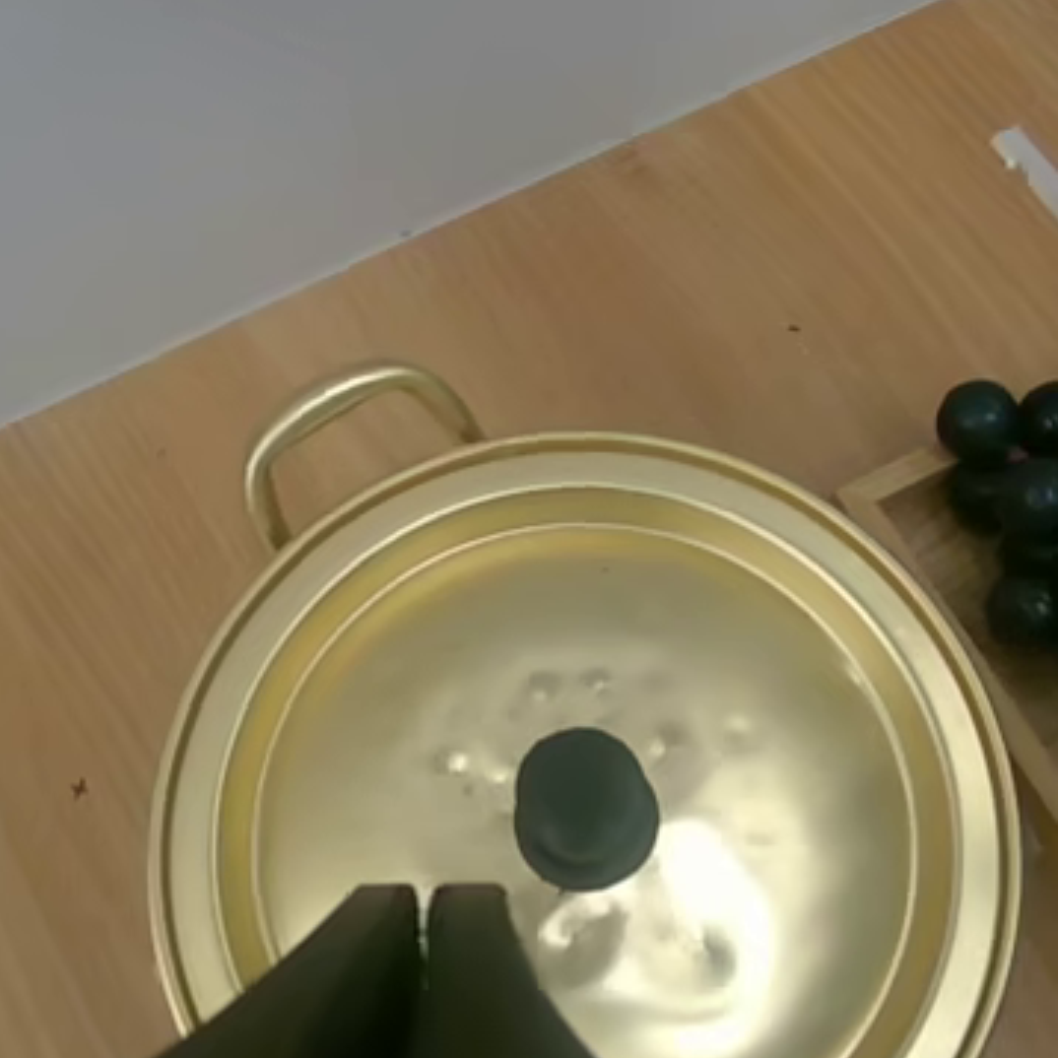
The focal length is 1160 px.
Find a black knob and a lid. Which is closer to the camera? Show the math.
Black knob: at (586, 814), depth ≈ 20.1 cm
Lid: at (752, 864), depth ≈ 22.4 cm
Depths: 20.1 < 22.4
Closer to the camera: black knob
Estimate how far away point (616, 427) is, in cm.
33.9
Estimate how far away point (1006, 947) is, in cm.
21.6
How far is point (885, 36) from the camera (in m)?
0.384
